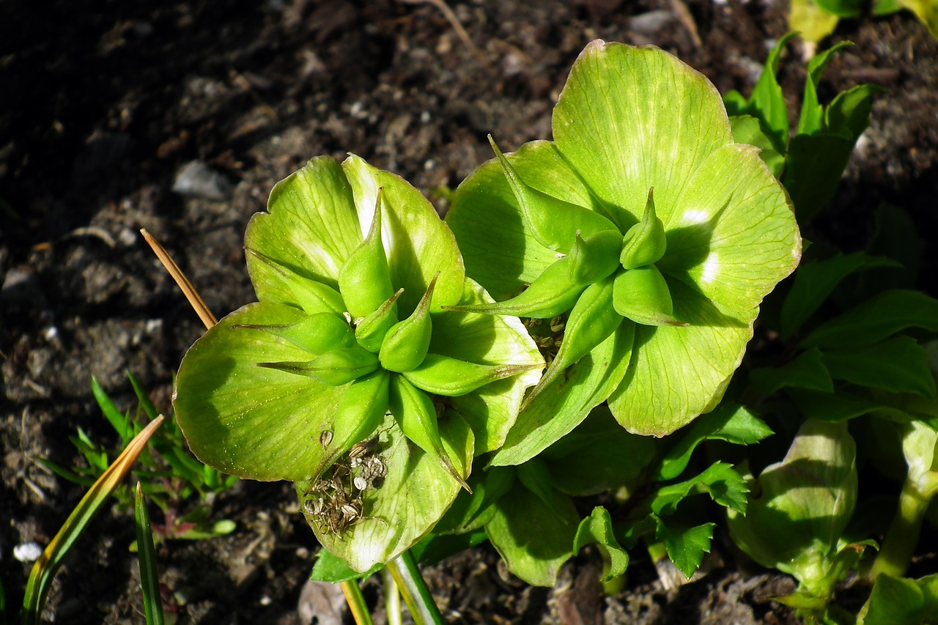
Before I pick it up, is the green flower at (626, 247) wider than 34 millimetres? Reply YES or NO.
=> YES
Set the gripper width for the green seed pod at (458, 374): how wide is it? Use mm. Leave out the unit.
=> 6
Which is at a greater distance from the camera, the green flower at (626, 247) or the green grass blade at (79, 525)?
=> green grass blade
Please estimate the real-world length of the green seed pod at (458, 374), taking its longest visible dimension. Use mm. Leave out the unit.
=> 21
Tell me the distance from the viewpoint to the green seed pod at (458, 374). Use mm. Leave out the unit.
=> 190
